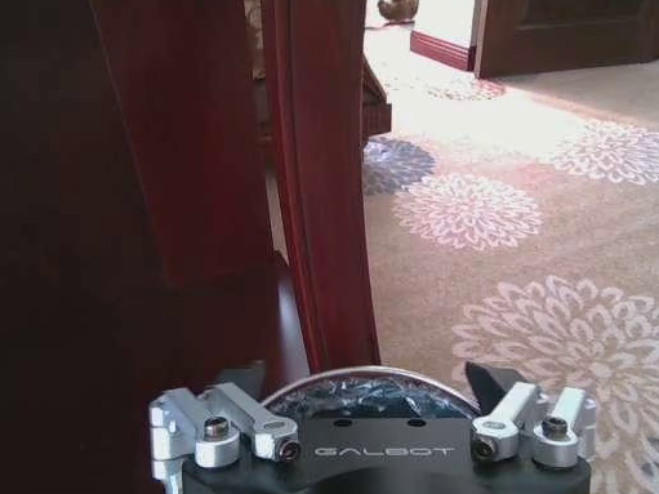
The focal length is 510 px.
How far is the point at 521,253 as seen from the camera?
3.289 ft

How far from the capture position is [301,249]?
18.06 inches

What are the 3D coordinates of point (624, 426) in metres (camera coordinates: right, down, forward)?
(0.404, 0.246, 0.668)

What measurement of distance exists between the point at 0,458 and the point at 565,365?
0.773 m

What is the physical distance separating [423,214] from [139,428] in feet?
2.441

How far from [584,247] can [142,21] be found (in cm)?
88.7

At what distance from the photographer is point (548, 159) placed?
1344mm

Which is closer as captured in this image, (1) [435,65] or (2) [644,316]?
(2) [644,316]

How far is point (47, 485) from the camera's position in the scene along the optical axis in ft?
1.839

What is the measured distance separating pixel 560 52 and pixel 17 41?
1.894m

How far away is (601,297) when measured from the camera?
0.883 metres

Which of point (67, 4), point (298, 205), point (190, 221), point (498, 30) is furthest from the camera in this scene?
point (498, 30)

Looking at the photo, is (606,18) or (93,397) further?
(606,18)

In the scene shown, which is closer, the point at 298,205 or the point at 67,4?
the point at 298,205

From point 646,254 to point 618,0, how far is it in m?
1.384

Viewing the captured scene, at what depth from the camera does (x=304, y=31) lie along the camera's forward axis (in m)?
0.361

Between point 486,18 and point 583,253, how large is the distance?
45.15 inches

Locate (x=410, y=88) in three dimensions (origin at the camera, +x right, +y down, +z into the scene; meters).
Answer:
(0.302, -0.589, 1.878)

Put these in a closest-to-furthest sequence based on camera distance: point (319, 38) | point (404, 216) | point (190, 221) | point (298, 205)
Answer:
point (319, 38) → point (298, 205) → point (190, 221) → point (404, 216)

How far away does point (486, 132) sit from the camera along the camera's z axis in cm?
150.8

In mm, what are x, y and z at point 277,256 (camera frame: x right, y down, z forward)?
(-92, 17, 903)

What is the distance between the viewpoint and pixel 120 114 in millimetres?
688

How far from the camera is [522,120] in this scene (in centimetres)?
156.5
